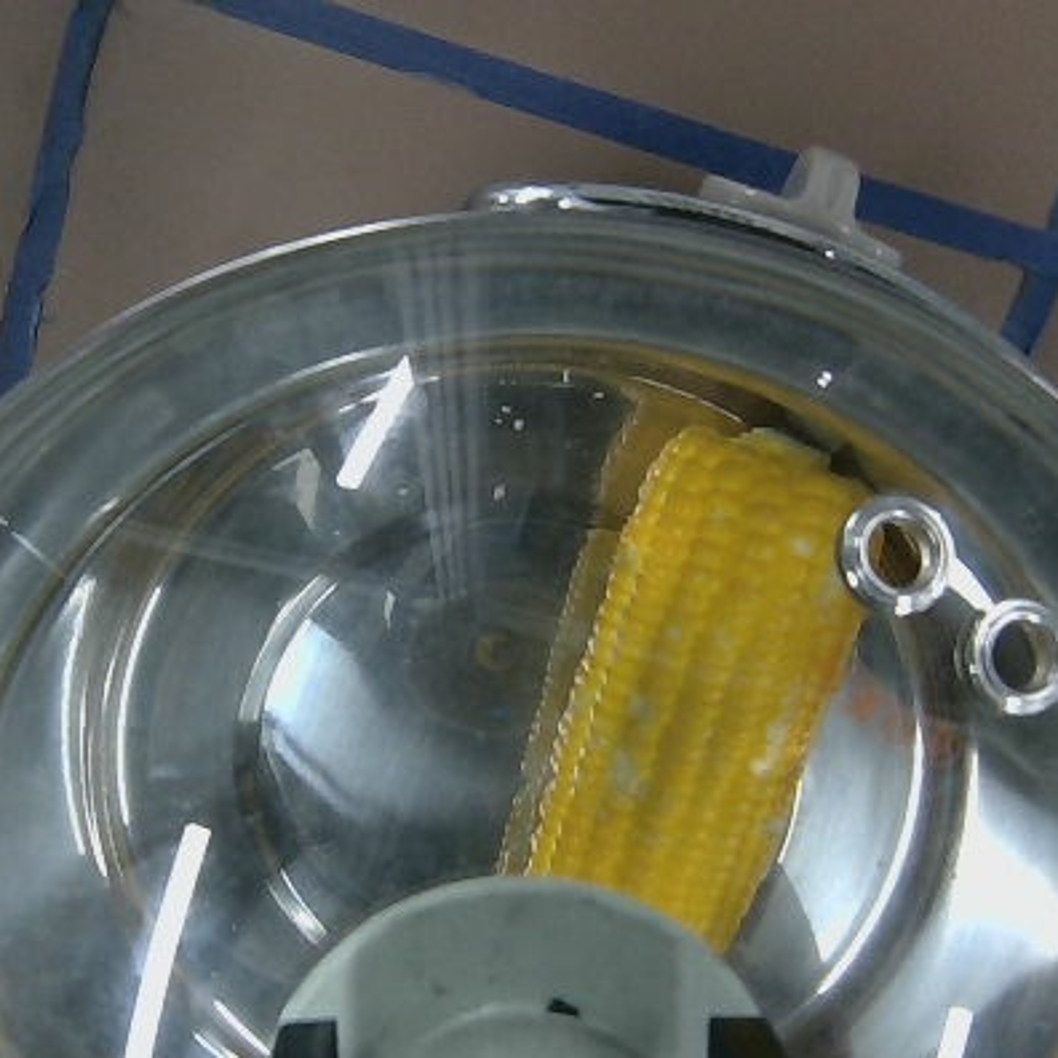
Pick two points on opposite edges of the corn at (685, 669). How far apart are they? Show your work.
Actual span ≈ 4.7 cm
Edges: (591, 636), (820, 717)
Span in pixels = sqrt((820 - 591)^2 + (717 - 636)^2) = 243 px
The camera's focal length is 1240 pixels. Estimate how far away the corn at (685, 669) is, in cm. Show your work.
Depth = focal length * actual span / span in pixels = 1240 * 4.7 / 243 = 24.0 cm
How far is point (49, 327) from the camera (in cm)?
31.9
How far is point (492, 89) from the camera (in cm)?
30.2
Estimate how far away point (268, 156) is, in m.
0.307
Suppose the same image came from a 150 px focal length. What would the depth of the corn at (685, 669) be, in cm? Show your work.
Depth = focal length * actual span / span in pixels = 150 * 4.7 / 243 = 2.9 cm
